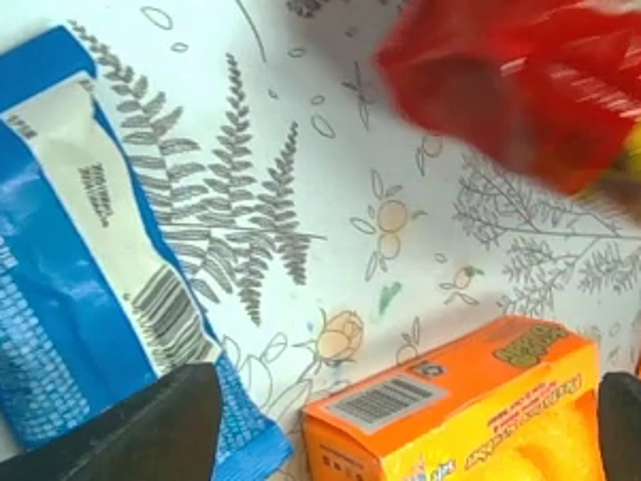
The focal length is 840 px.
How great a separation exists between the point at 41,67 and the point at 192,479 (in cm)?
10.8

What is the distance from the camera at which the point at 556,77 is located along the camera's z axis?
19.1 centimetres

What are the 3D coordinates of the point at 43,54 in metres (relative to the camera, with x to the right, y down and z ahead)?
(-0.063, -0.042, 0.201)

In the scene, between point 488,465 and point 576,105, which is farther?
point 488,465

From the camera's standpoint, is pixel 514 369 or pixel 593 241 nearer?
pixel 514 369

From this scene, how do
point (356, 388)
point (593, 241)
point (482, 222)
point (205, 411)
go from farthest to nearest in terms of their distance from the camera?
point (593, 241)
point (482, 222)
point (356, 388)
point (205, 411)

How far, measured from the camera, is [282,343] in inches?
10.26

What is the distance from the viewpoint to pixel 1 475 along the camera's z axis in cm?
9.8

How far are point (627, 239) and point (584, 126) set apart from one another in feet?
0.615

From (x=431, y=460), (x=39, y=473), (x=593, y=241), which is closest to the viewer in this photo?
(x=39, y=473)

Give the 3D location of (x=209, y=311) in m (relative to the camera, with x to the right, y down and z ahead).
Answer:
(-0.031, 0.021, 0.244)

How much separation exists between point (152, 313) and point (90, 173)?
0.122 ft

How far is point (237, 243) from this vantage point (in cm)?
24.7

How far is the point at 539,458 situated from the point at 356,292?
89 millimetres

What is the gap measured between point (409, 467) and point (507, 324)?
0.289 ft

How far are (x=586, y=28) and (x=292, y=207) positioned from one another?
10.5cm

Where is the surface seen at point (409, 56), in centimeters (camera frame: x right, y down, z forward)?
(2.3, -4.6, 21.1)

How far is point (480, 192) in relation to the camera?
11.98 inches

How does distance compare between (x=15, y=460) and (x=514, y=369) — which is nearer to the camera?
(x=15, y=460)

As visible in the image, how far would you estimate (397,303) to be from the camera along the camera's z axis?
0.941 ft

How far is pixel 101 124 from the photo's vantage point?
0.206 m

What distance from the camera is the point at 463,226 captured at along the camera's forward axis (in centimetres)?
30.1

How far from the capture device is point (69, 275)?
197mm
